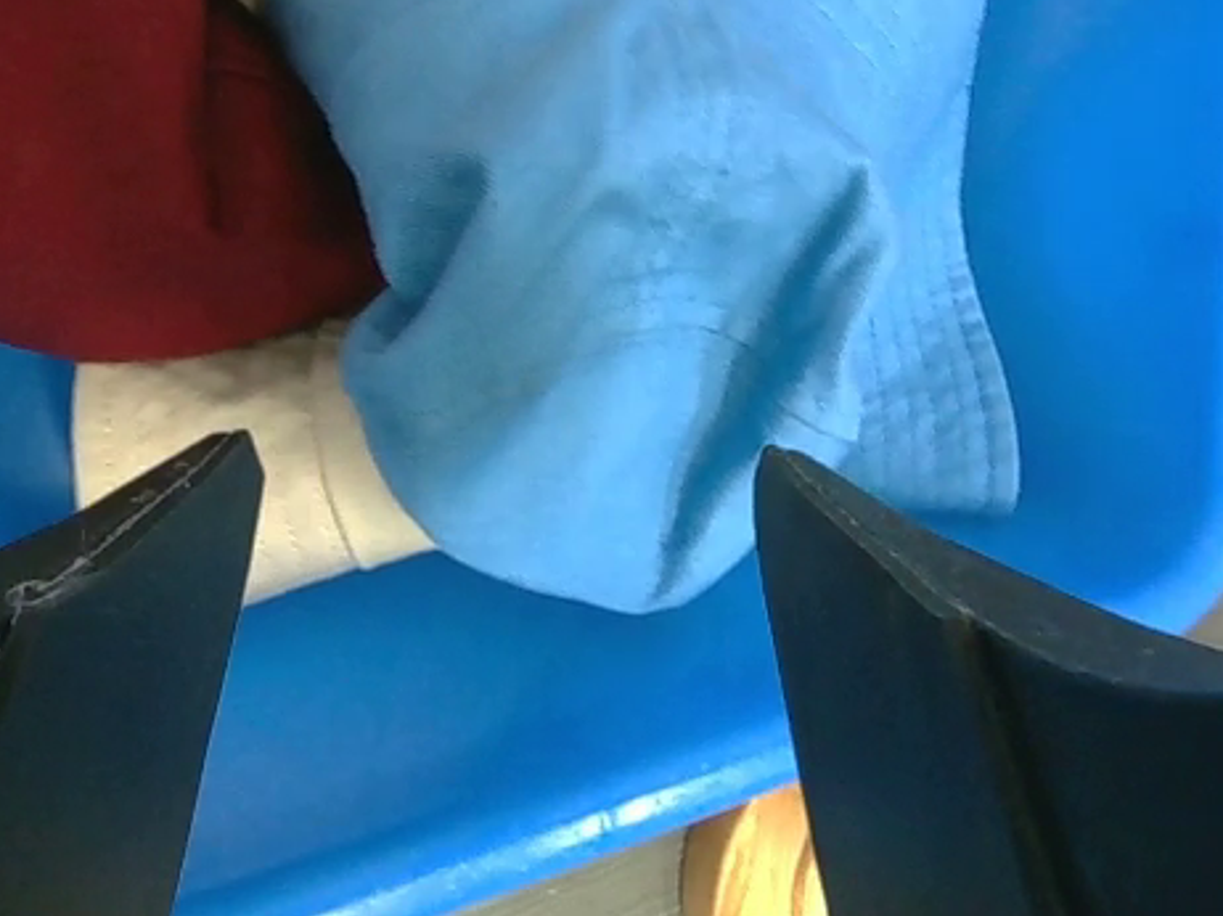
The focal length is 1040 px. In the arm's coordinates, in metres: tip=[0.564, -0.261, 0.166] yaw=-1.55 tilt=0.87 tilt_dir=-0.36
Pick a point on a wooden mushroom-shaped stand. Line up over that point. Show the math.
Wooden mushroom-shaped stand: pixel (750, 888)
Going straight down, the gripper lands at: (428, 425)
Offset right in the picture ≈ 0.149 m
Offset up in the picture ≈ -0.181 m
Picture right, in the arm's axes = (cos(yaw), sin(yaw)) = (cos(-1.55), sin(-1.55)) = (0.021, -1.000)
Picture up, in the arm's axes = (-sin(yaw), cos(yaw)) = (1.000, 0.021)
Move = offset right * picture right + offset up * picture up = 0.149 * (0.021, -1.000) + (-0.181) * (1.000, 0.021) = (-0.178, -0.153) m
Target = tip + move = (0.564, -0.261) + (-0.178, -0.153) = (0.386, -0.414) m
Length of the move = sqrt((-0.178)^2 + (-0.153)^2) = 0.235 m
Lined up already (within 0.02 m)? 0.235 >= 0.02, so no
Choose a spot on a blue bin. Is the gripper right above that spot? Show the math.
Blue bin: pixel (440, 737)
Going straight down, the gripper lands at: (428, 425)
Offset right in the picture ≈ 0.010 m
Offset up in the picture ≈ -0.066 m
Picture right, in the arm's axes = (cos(yaw), sin(yaw)) = (cos(-1.55), sin(-1.55)) = (0.021, -1.000)
Picture up, in the arm's axes = (-sin(yaw), cos(yaw)) = (1.000, 0.021)
Move = offset right * picture right + offset up * picture up = 0.010 * (0.021, -1.000) + (-0.066) * (1.000, 0.021) = (-0.066, -0.011) m
Target = tip + move = (0.564, -0.261) + (-0.066, -0.011) = (0.498, -0.272) m
Length of the move = sqrt((-0.066)^2 + (-0.011)^2) = 0.067 m
Lined up (within 0.02 m)? 0.067 >= 0.02, so no
